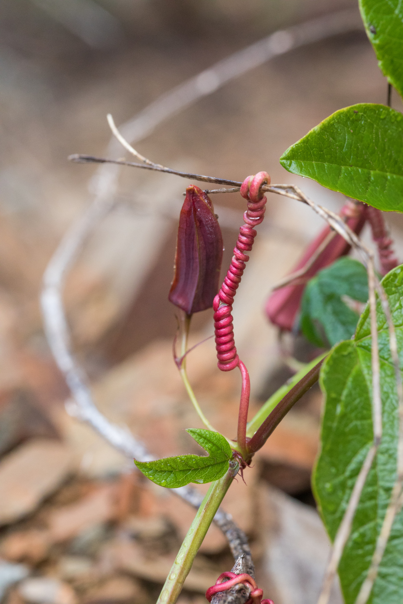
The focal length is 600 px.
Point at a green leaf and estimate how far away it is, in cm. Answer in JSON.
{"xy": [191, 462], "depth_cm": 7.3}
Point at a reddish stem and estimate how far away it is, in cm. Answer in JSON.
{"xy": [243, 408], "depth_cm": 7.8}
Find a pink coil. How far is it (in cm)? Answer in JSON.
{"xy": [238, 271], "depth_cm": 7.8}
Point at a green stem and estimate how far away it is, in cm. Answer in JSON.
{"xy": [184, 373], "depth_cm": 9.0}
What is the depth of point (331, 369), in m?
0.068
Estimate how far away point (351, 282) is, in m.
0.114
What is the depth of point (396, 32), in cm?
7.3
